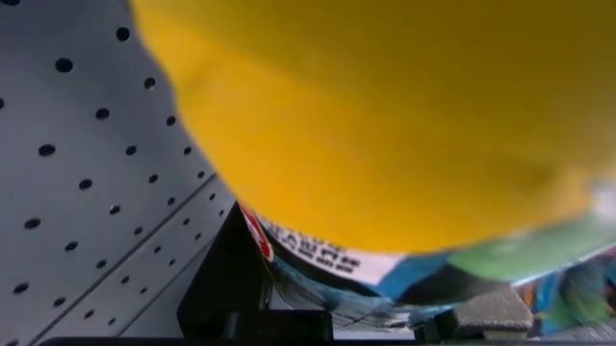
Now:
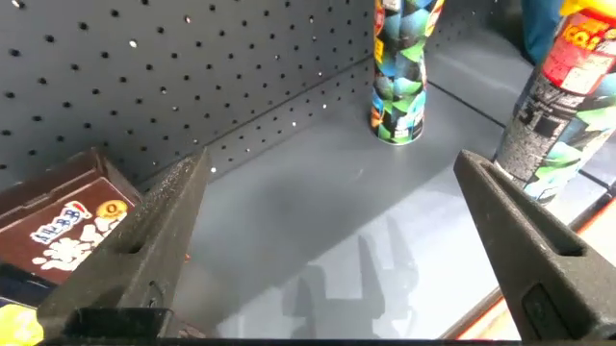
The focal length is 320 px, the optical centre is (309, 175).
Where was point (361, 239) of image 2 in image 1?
out of view
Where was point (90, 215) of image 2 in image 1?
out of view
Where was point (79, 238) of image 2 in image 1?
out of view
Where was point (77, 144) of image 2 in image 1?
out of view
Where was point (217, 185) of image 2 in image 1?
out of view
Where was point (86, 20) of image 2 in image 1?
out of view
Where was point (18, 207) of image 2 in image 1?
out of view
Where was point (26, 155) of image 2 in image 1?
out of view
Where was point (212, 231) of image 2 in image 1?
out of view
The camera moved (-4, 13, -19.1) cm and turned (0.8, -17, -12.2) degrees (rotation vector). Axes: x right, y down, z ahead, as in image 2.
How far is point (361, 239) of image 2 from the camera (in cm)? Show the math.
Same point in image 1: out of view, so can't triangulate
Depth by eye ≈ 32.8 cm
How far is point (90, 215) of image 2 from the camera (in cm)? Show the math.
Same point in image 1: out of view, so can't triangulate
Depth by eye ≈ 23.8 cm
